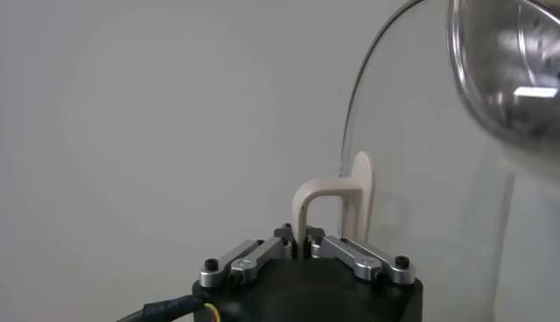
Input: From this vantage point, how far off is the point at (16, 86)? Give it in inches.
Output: 23.4 in
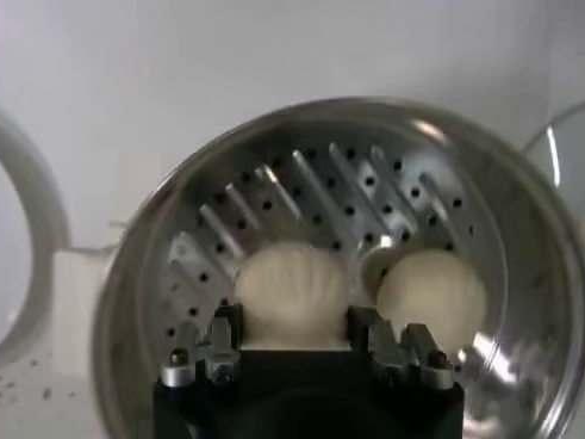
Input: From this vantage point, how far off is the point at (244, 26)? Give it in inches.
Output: 14.6 in
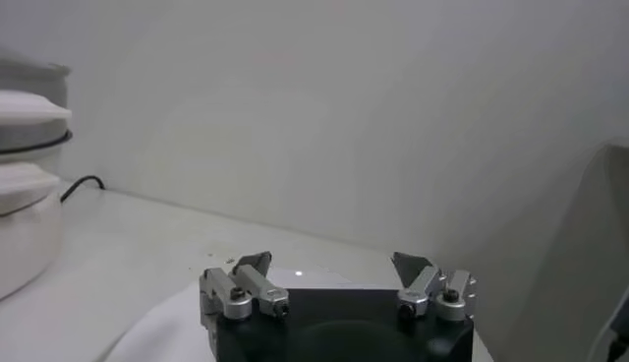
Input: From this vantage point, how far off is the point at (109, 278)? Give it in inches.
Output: 14.3 in
